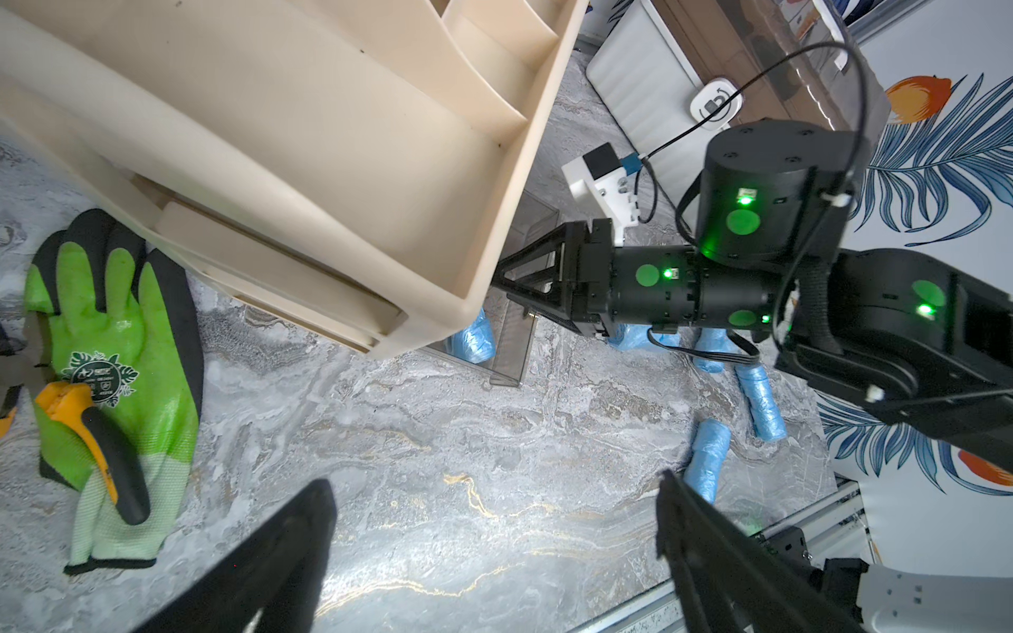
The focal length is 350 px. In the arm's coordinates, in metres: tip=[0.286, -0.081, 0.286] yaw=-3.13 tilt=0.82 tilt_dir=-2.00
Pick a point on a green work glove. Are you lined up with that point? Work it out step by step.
Green work glove: pixel (110, 307)
Going straight down, the gripper lands at: (378, 426)
Offset right in the picture ~ -0.199 m
Offset up in the picture ~ 0.086 m
Picture right, in the arm's axes = (cos(yaw), sin(yaw)) = (cos(-3.13), sin(-3.13)) = (-1.000, -0.012)
Picture up, in the arm's axes = (-sin(yaw), cos(yaw)) = (0.012, -1.000)
Move = offset right * picture right + offset up * picture up = -0.199 * (-1.000, -0.012) + 0.086 * (0.012, -1.000) = (0.200, -0.084) m
Goal = tip + move = (0.286, -0.081) + (0.200, -0.084) = (0.486, -0.165) m
Length of the move = sqrt(0.200**2 + (-0.084)**2) = 0.217 m
Lined up (within 0.02 m)? 0.217 >= 0.02, so no
